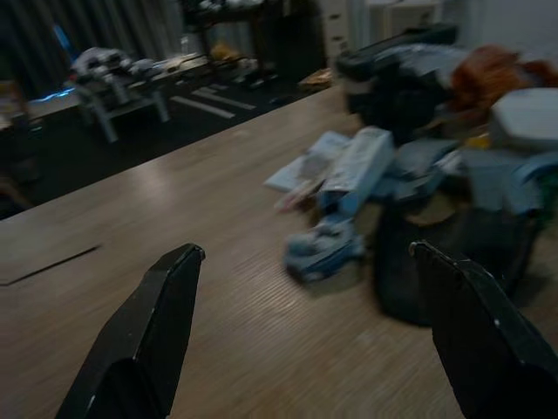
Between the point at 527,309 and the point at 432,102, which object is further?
the point at 432,102

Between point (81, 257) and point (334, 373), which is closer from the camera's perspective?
point (334, 373)

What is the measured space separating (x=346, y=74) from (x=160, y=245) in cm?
38.1

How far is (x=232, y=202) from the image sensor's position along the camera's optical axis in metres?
0.389

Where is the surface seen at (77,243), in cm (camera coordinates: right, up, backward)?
(-21.3, -3.6, -36.8)

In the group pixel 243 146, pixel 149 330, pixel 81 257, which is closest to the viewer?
pixel 149 330

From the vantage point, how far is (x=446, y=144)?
1.284 ft

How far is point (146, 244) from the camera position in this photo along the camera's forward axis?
0.346 metres

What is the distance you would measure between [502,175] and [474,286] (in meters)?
0.255

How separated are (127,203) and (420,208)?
1.062 ft

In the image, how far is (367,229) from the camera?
1.001 ft

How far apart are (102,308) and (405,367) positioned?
227 millimetres

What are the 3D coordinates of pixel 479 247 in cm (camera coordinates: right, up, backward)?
(14.1, -2.8, -25.5)

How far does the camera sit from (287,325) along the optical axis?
238 mm

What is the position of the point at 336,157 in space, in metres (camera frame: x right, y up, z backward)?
(0.056, 0.052, -0.374)

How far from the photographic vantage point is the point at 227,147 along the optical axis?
53.0cm

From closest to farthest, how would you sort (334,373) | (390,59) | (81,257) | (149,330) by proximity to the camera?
(149,330) → (334,373) → (81,257) → (390,59)

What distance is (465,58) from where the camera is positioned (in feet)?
1.309

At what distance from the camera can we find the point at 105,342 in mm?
67

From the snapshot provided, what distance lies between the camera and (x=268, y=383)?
0.677 ft

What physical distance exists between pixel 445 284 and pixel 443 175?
0.276 meters

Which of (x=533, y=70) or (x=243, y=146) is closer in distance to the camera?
(x=533, y=70)

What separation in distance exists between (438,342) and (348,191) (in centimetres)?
22.0
